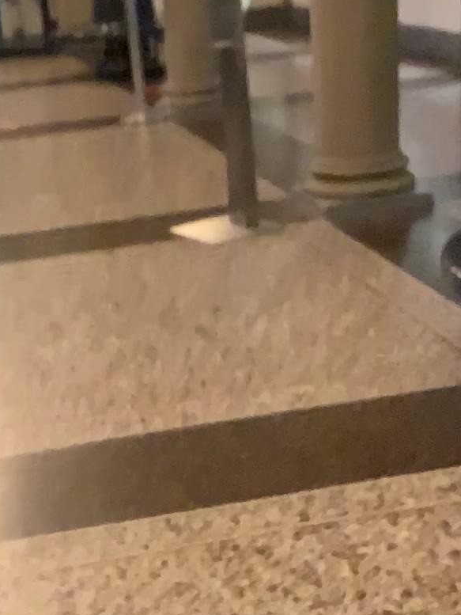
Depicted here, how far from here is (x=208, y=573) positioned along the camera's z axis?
9.40 feet

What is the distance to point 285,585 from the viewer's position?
2.80 metres

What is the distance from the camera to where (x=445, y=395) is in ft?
12.2

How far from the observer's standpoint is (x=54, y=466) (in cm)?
345

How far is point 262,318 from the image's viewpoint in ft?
14.8

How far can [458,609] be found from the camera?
8.77 feet

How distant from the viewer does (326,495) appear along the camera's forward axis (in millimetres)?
3198

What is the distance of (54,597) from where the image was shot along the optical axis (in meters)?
2.80
